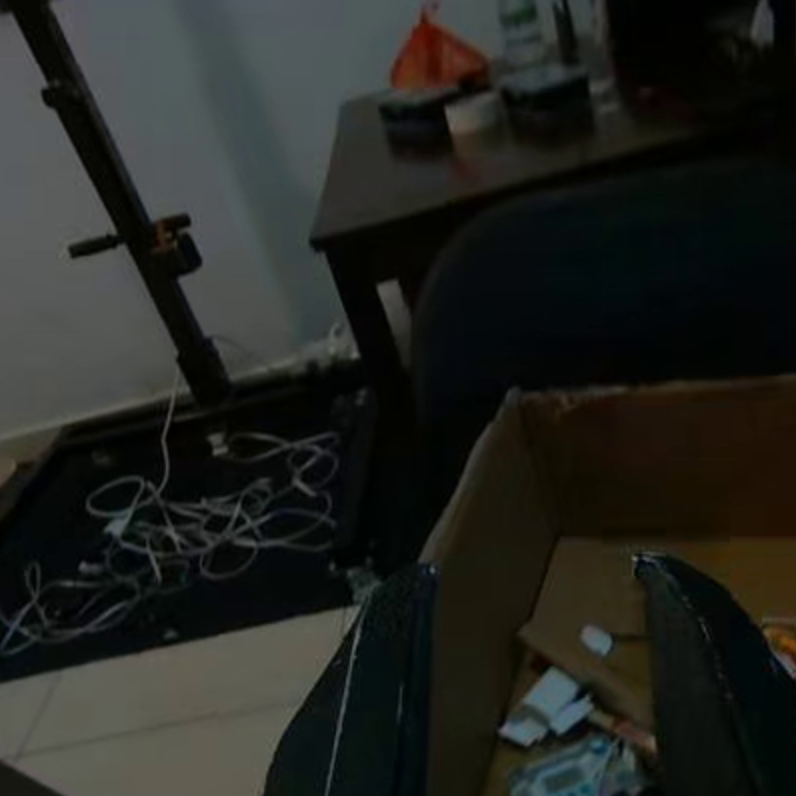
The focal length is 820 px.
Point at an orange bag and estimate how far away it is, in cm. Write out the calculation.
Position in the image: (437, 59)
Opposite edges: (407, 41), (485, 81)
Apparent size = √((485 − 407)² + (81 − 41)²) = 88 px
Physical size ≈ 15.9 cm
Distance from the camera = focal length × physical size / apparent size = 820 × 15.9 / 88 = 148.2 cm
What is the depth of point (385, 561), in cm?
141.2
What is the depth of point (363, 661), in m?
0.084
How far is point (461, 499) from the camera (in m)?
0.613
